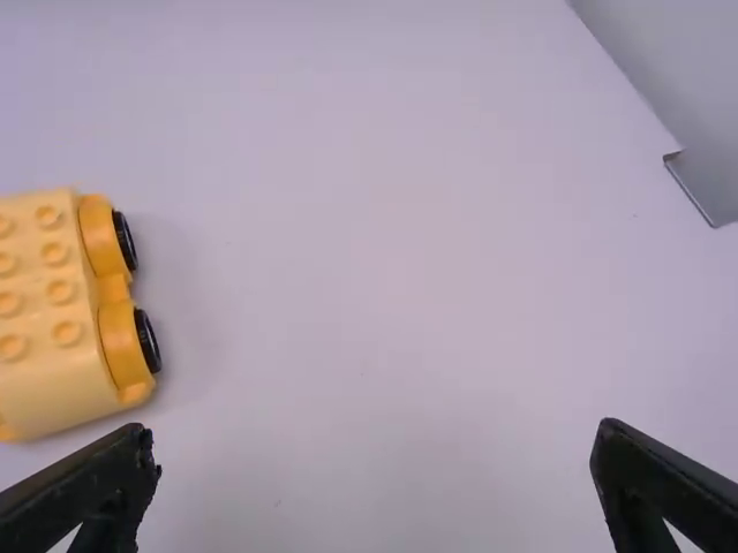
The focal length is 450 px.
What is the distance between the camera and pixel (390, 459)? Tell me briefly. Pixel (390, 459) sits 0.196 m from the camera.
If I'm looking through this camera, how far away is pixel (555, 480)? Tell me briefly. In this image, the depth of pixel (555, 480) is roughly 0.209 m.
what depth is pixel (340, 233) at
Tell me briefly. The z-distance from the camera to pixel (340, 233) is 0.239 m.
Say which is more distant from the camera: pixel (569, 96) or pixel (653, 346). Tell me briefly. Comparing how far pixel (569, 96) and pixel (653, 346) are from the camera, the farther is pixel (569, 96).
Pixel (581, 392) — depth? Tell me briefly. The z-distance from the camera to pixel (581, 392) is 0.232 m.
